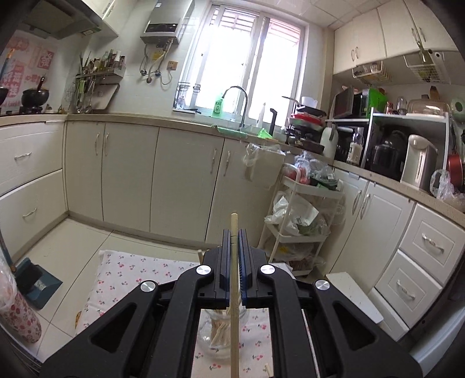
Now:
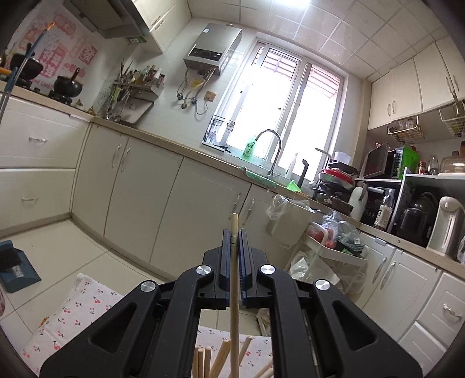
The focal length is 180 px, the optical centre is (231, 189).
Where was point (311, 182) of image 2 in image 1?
[282, 127]
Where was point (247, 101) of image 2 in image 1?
[209, 62]
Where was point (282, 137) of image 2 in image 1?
[249, 89]
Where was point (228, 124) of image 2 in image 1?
[194, 87]
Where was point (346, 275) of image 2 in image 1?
[327, 208]
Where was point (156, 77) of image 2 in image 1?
[117, 60]
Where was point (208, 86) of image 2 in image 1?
[169, 56]
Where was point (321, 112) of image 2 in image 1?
[284, 61]
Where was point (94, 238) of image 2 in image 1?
[95, 225]
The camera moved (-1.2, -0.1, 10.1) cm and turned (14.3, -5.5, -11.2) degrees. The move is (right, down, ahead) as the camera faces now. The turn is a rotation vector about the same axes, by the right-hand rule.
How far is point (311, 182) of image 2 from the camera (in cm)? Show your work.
Same point in image 1: (282, 127)
Lens distortion: too large to triangulate
Depth by eye: about 149.5 cm
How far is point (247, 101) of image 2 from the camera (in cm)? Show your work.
Same point in image 1: (209, 62)
Lens distortion: too large to triangulate
Depth by eye: about 152.8 cm
